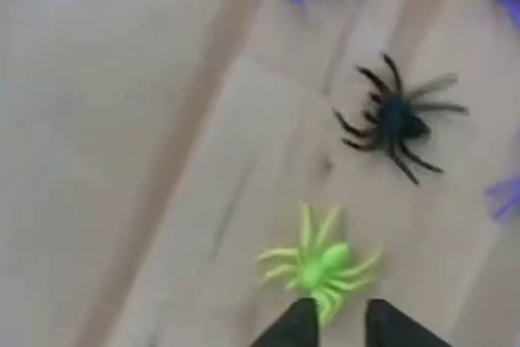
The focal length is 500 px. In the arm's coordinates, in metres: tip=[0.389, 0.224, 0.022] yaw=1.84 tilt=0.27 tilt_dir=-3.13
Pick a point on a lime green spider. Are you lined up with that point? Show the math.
Lime green spider: pixel (325, 278)
Spot straight below the gripper: (330, 298)
Gap right in the image ≈ -0.001 m
Gap up in the image ≈ 0.005 m
Image right, in the arm's axes = (cos(yaw), sin(yaw)) = (cos(1.84), sin(1.84)) = (-0.266, 0.964)
Image up, in the arm's axes = (-sin(yaw), cos(yaw)) = (-0.964, -0.266)
Move = gap right × image right + gap up × image up = -0.001 × (-0.266, 0.964) + 0.005 × (-0.964, -0.266) = (-0.005, -0.002) m
Goal = tip + move = (0.389, 0.224) + (-0.005, -0.002) = (0.384, 0.222) m
Distance to move = √((-0.005)² + (-0.002)²) = 0.005 m
Lined up (within 0.02 m)? 0.005 < 0.02, so yes
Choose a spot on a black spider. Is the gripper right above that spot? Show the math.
Black spider: pixel (398, 127)
Spot straight below the gripper: (330, 298)
Gap right in the image ≈ 0.019 m
Gap up in the image ≈ 0.046 m
Image right, in the arm's axes = (cos(yaw), sin(yaw)) = (cos(1.84), sin(1.84)) = (-0.266, 0.964)
Image up, in the arm's axes = (-sin(yaw), cos(yaw)) = (-0.964, -0.266)
Move = gap right × image right + gap up × image up = 0.019 × (-0.266, 0.964) + 0.046 × (-0.964, -0.266) = (-0.049, 0.006) m
Goal = tip + move = (0.389, 0.224) + (-0.049, 0.006) = (0.340, 0.230) m
Distance to move = √((-0.049)² + 0.006²) = 0.049 m
Lined up (within 0.02 m)? 0.049 ≥ 0.02, so no
